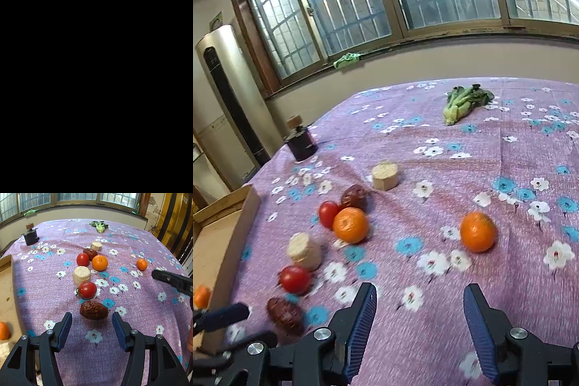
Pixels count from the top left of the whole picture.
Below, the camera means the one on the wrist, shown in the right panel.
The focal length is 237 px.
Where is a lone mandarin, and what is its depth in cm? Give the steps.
Pixel: (478, 231)
Endpoints: (478, 211), (478, 253)
Size in the image = 253 − 211 = 42 px
Physical size ≈ 3.4 cm
Distance from the camera = focal length × physical size ÷ size in the image = 237 × 3.4 ÷ 42 = 19.2 cm
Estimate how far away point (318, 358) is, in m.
0.064
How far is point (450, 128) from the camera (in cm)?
35.4
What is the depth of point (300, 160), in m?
0.434
